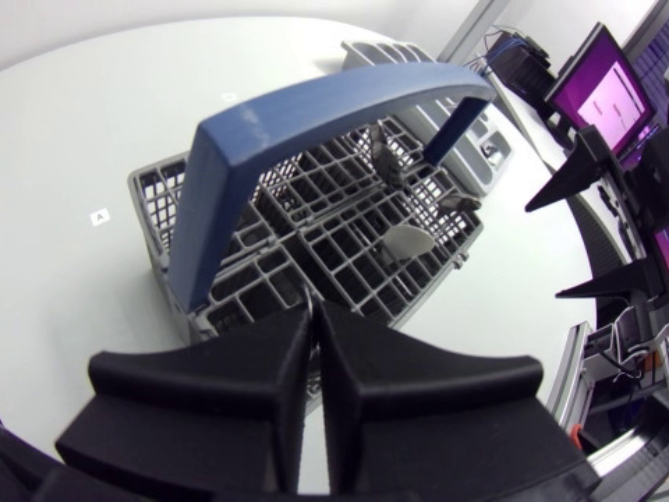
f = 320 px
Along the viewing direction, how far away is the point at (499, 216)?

Looking through the camera, the point at (499, 216) is about 19.5 inches away.

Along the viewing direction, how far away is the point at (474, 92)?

Looking through the camera, the point at (474, 92) is about 5.4 inches away.

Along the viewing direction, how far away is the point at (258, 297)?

Looking through the camera, the point at (258, 297) is about 5.7 inches away.

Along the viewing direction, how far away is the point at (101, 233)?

Looking through the camera, the point at (101, 233) is about 8.8 inches away.

